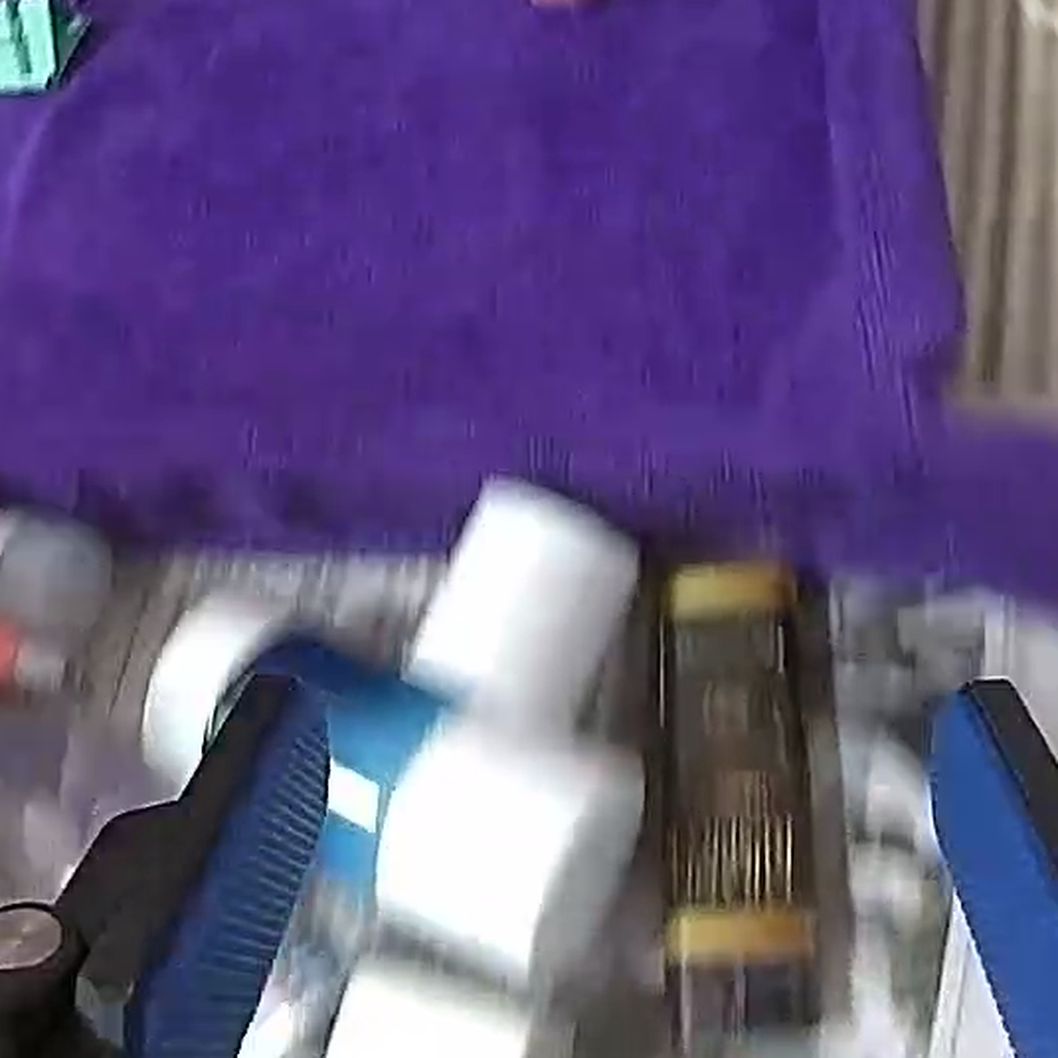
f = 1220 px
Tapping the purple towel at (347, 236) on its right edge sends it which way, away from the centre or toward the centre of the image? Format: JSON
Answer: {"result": "away from the centre"}
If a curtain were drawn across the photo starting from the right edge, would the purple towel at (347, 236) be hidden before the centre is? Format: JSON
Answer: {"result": "no"}
